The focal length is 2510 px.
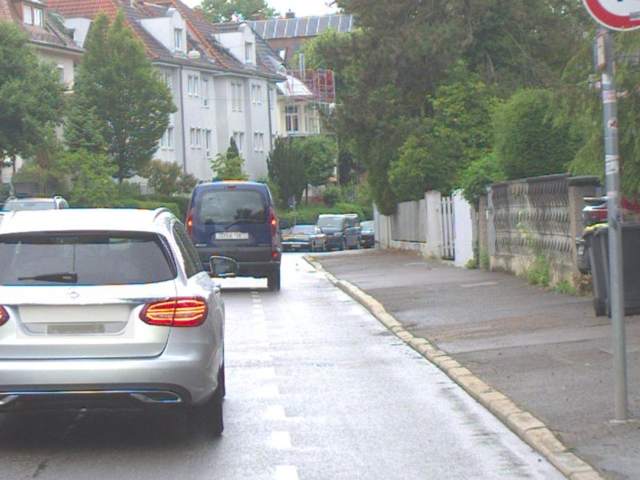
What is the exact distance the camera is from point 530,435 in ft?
50.4

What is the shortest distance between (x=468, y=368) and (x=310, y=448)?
5888 mm

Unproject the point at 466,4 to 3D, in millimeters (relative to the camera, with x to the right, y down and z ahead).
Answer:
(3999, -6406, 68762)

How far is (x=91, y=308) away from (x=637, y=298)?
36.9 feet

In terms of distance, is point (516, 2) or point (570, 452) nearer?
point (570, 452)

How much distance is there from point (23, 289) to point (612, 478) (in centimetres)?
383

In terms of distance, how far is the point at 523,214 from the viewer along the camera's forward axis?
40753mm

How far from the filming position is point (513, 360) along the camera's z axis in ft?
66.9

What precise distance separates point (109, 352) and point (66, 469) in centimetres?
97

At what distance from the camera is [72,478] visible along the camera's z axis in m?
14.5

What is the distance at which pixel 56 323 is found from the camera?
14.6m

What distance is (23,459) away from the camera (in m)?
14.4

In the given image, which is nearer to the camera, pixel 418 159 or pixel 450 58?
pixel 418 159

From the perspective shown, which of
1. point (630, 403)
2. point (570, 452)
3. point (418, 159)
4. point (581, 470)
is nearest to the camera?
point (581, 470)

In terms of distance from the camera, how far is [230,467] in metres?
13.9

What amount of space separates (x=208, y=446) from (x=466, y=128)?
45001 mm

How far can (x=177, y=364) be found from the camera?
1462 centimetres

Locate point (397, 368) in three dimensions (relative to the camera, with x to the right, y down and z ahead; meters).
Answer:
(0.65, 1.06, 20.90)

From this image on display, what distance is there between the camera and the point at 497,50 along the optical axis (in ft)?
210

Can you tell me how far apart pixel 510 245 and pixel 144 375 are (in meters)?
28.8

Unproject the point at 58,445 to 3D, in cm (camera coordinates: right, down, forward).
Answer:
(-157, 122, 1500)

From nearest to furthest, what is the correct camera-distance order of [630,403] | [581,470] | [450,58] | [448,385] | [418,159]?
[581,470] < [630,403] < [448,385] < [418,159] < [450,58]

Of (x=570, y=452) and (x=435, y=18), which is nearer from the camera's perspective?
(x=570, y=452)
